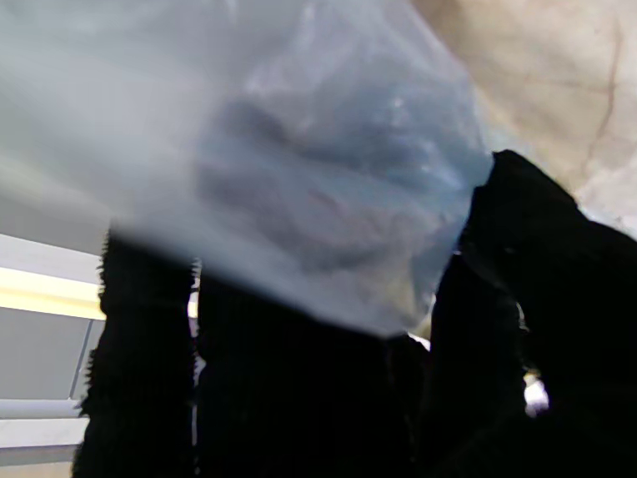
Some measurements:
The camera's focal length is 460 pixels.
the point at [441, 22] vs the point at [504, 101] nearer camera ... The point at [441, 22]
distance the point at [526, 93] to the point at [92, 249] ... 517 millimetres
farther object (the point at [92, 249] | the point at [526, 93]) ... The point at [92, 249]
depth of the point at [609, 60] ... 117 millimetres
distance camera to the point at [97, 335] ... 531 millimetres
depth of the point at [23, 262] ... 484 millimetres
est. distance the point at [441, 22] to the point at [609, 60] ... 46 millimetres
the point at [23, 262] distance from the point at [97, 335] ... 113 millimetres
